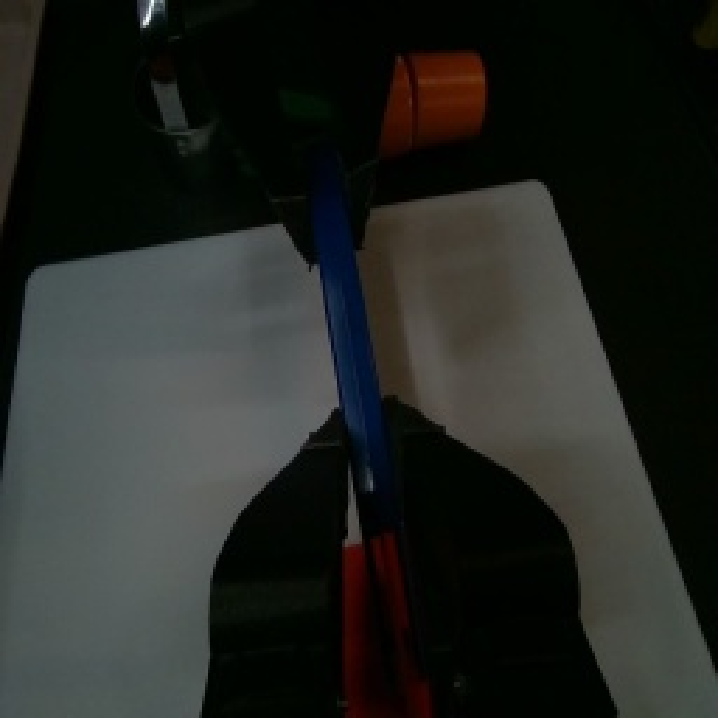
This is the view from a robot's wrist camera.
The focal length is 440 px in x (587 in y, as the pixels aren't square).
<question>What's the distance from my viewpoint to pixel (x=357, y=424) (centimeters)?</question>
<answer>12.5</answer>
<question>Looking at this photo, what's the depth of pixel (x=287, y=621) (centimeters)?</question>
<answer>7.0</answer>
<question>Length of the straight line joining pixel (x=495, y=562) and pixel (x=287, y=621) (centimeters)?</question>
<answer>3.4</answer>
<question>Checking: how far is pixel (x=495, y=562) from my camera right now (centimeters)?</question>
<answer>7.2</answer>
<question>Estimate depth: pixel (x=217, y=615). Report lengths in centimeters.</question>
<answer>6.9</answer>
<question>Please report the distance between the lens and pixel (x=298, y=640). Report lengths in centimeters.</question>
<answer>7.0</answer>
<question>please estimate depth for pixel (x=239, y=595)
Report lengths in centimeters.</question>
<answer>7.0</answer>
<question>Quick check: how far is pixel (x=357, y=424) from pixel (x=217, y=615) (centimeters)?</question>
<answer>6.2</answer>
